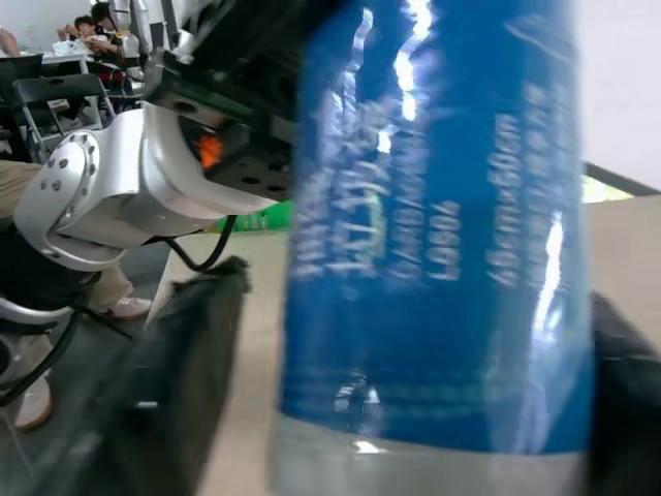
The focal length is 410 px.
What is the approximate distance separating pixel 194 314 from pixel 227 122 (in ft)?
0.193

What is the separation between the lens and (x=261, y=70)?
102mm

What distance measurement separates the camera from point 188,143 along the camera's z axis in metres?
0.156

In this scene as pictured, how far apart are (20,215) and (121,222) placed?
68 mm

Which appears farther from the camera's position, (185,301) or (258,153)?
(258,153)

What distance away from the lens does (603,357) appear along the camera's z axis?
0.063 meters

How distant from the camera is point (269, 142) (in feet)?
0.364

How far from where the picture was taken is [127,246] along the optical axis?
230 mm

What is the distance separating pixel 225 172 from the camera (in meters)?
0.117

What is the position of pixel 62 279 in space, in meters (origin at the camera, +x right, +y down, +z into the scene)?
(-0.155, 0.019, 0.238)

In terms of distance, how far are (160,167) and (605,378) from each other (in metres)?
0.159

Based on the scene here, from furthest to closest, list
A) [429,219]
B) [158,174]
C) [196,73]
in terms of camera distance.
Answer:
[158,174], [196,73], [429,219]

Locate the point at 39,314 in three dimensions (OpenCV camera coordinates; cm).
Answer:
(-17.4, 4.1, 24.6)

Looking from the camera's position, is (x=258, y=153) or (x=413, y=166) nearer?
(x=413, y=166)

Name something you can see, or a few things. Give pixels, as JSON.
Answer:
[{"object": "tube", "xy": [434, 228]}]

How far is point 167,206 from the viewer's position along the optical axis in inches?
7.01

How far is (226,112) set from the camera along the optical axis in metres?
0.106
